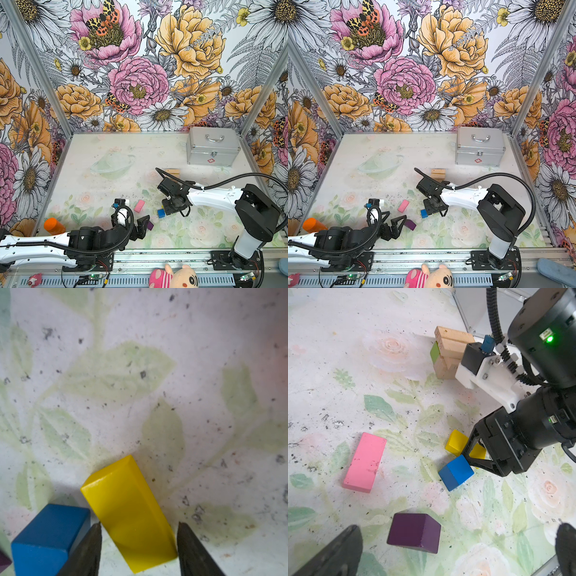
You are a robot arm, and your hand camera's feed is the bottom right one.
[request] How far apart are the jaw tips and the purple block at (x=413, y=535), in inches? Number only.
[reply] 5.3
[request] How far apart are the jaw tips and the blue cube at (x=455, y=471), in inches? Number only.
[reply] 6.4
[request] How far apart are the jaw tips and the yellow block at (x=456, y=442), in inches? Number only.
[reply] 8.2
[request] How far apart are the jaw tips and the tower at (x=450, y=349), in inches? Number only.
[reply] 11.3
